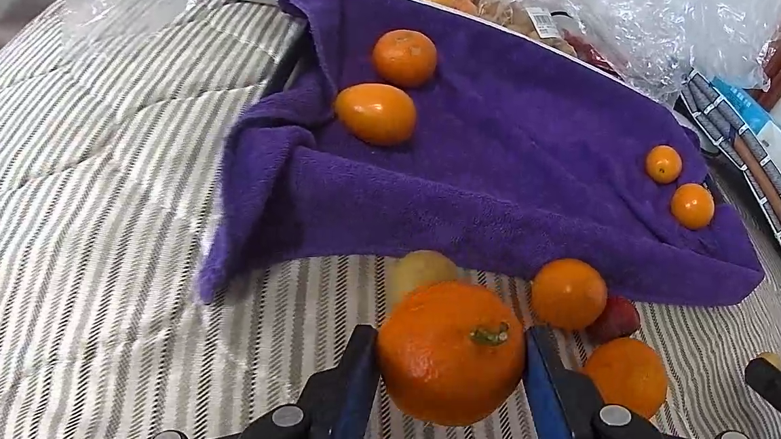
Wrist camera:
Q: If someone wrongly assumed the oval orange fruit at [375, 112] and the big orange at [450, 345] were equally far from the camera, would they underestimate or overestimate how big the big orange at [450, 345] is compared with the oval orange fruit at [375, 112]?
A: Overestimate
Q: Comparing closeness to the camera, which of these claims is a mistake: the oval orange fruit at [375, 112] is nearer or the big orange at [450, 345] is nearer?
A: The oval orange fruit is nearer
